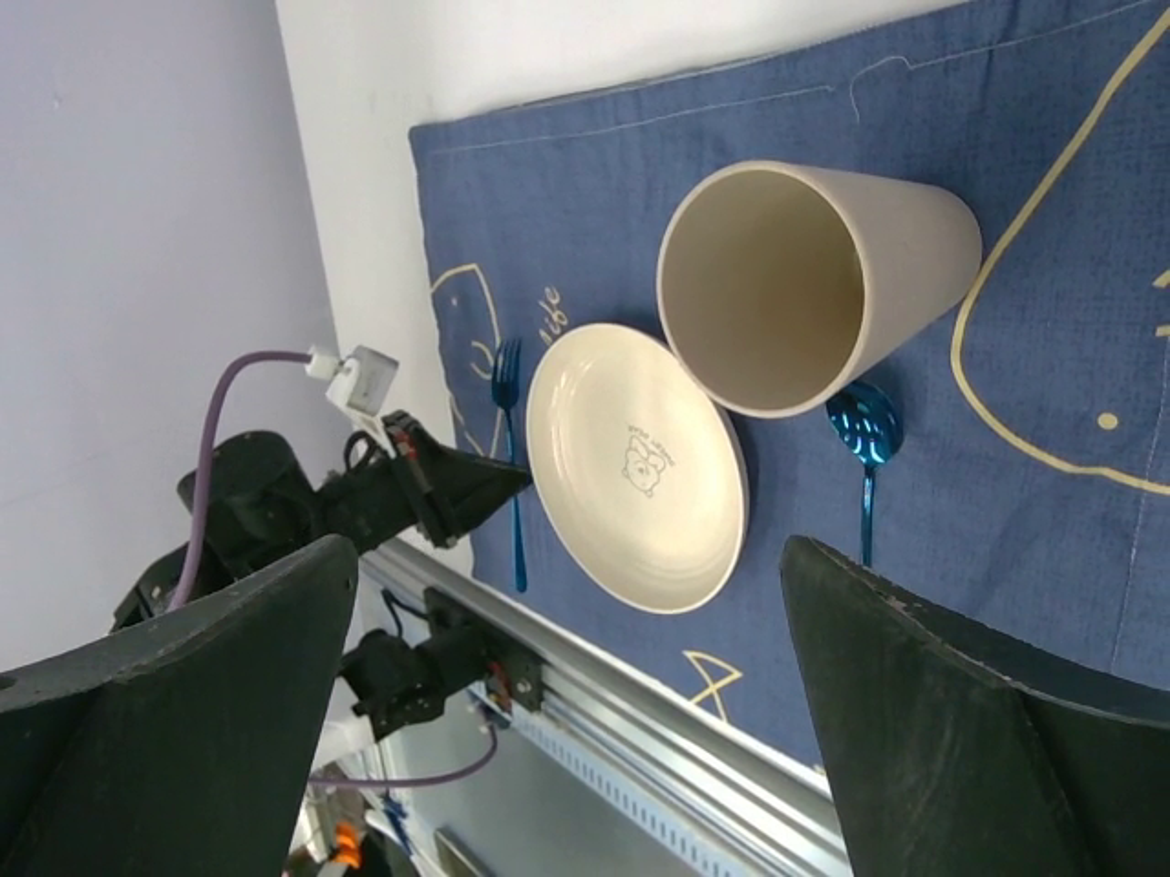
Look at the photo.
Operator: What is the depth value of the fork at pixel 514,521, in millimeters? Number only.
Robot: 620
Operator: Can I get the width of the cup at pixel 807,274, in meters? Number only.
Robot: 0.106
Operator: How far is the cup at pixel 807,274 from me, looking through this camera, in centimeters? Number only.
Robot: 31.5
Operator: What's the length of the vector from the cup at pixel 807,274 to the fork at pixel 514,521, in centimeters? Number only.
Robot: 37.2
